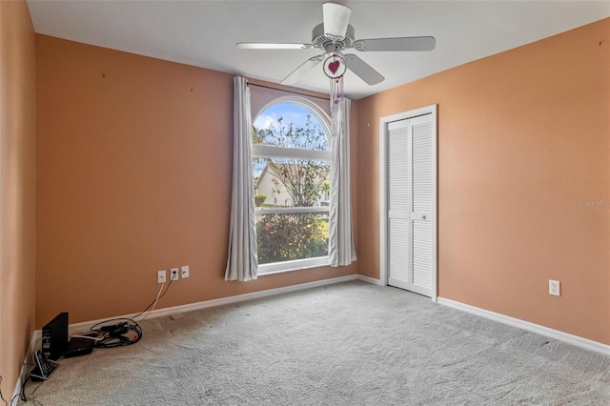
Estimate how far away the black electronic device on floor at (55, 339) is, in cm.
242.0
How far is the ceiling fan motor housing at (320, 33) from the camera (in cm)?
233.8
